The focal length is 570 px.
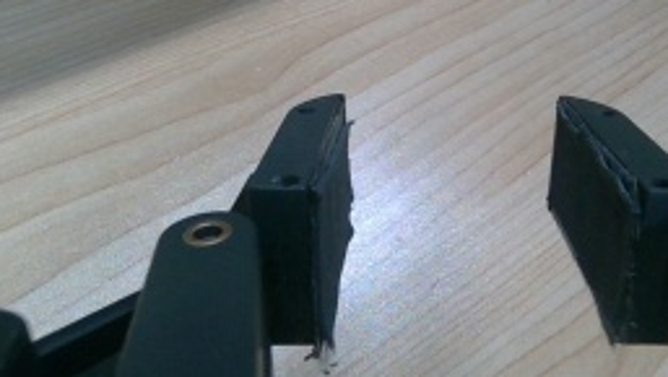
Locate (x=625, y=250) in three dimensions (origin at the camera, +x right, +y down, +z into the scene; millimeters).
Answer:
(42, 9, 78)

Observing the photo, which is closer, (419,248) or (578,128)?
(578,128)

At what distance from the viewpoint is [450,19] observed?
204 mm

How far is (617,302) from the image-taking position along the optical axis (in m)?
0.081

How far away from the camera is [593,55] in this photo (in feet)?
0.667

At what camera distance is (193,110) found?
6.89 inches

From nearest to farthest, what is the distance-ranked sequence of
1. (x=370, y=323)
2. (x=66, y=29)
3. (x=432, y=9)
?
(x=370, y=323) < (x=66, y=29) < (x=432, y=9)

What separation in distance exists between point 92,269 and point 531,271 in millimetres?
117

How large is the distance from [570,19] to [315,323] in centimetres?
18.1

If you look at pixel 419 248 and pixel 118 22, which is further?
pixel 118 22

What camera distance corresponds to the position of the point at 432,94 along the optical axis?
0.187m

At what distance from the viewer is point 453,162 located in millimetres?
175

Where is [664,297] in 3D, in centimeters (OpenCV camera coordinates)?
(4.8, 1.6, 7.7)

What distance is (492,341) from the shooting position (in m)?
0.150

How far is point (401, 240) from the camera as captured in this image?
0.161 m

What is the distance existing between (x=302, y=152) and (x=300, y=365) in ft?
0.242

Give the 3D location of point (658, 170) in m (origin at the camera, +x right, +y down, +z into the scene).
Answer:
(0.047, -0.002, 0.077)

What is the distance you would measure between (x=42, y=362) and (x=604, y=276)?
77mm

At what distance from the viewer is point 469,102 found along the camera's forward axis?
187 mm

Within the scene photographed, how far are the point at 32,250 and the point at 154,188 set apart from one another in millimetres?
31

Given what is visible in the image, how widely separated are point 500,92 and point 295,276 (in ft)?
0.434

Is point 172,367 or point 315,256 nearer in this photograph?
point 172,367

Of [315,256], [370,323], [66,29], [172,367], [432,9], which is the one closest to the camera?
[172,367]
